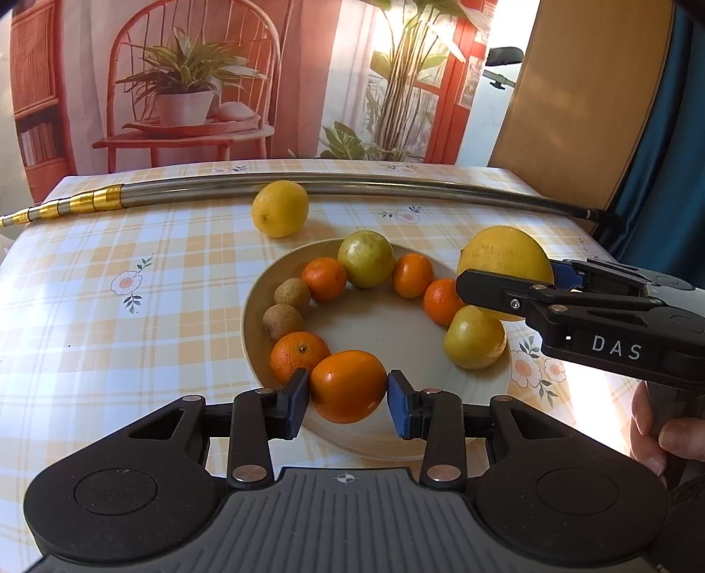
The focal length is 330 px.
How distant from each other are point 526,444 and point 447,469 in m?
0.02

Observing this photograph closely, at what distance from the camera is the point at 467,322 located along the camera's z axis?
218 millimetres

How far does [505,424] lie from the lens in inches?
3.04

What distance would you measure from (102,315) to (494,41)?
1072mm

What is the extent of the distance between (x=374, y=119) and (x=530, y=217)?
458mm

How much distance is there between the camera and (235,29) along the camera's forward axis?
1.614ft

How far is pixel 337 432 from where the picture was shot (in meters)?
0.18

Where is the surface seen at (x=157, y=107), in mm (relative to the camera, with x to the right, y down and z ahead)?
(-431, -437, 570)

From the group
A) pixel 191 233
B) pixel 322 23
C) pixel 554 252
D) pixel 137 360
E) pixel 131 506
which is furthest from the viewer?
pixel 322 23

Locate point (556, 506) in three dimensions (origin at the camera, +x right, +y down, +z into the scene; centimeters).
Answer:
(4.0, 3.9, 4.3)

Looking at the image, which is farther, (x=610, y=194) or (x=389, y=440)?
(x=610, y=194)

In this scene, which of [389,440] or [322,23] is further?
[322,23]

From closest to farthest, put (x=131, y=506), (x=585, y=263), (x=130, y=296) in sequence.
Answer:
1. (x=131, y=506)
2. (x=585, y=263)
3. (x=130, y=296)

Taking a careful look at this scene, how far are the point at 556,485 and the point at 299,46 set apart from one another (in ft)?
2.60

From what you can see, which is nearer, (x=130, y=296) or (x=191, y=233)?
(x=130, y=296)

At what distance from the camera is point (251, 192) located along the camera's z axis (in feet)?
1.19

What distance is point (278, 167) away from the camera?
17.84 inches

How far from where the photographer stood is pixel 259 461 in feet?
0.21

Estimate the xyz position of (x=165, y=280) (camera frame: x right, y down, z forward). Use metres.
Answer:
(-0.158, -0.016, 0.257)

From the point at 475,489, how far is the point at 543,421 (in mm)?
37

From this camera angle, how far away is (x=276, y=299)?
0.766 ft

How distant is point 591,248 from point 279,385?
556 millimetres

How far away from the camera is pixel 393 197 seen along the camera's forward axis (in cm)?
42.3
